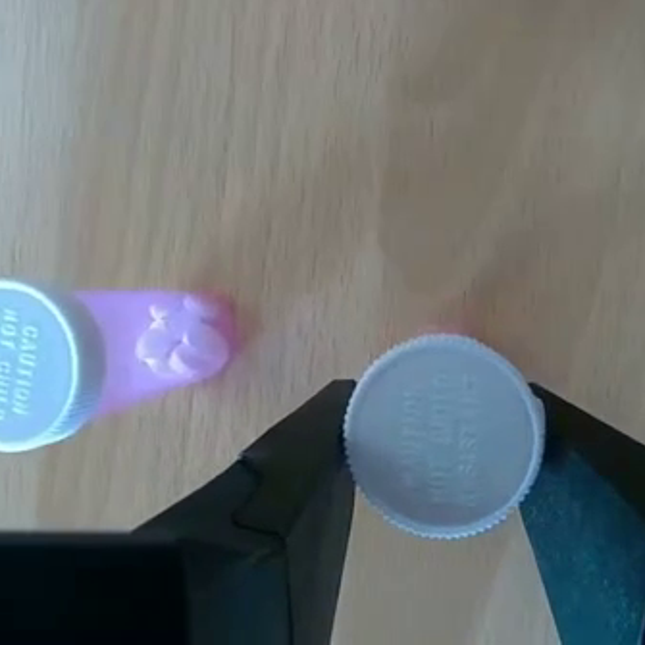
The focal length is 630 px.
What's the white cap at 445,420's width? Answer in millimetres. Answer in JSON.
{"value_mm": 27}

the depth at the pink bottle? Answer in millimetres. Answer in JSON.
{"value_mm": 92}

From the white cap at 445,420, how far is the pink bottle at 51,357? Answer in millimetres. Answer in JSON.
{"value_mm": 59}

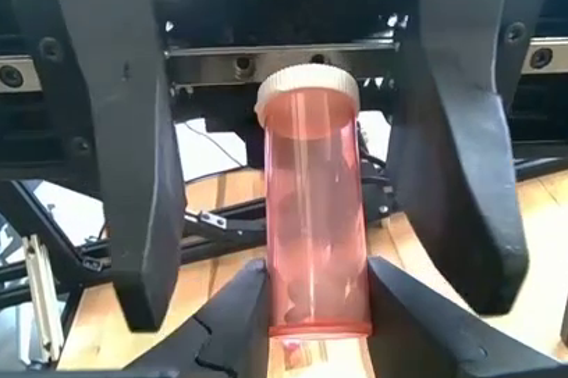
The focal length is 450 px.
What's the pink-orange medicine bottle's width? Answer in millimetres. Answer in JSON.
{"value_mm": 22}

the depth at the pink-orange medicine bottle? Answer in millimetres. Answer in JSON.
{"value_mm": 104}

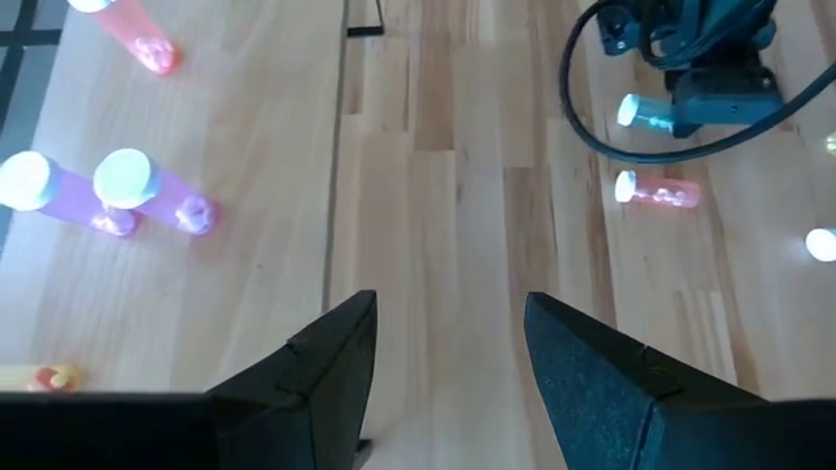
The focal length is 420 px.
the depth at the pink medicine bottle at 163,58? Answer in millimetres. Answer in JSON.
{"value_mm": 267}

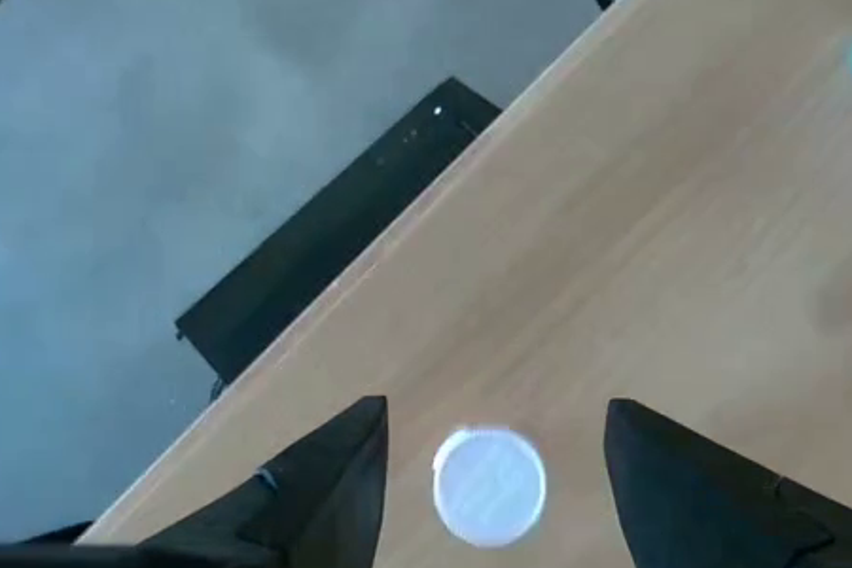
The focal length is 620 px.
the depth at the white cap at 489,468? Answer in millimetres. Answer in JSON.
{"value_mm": 142}

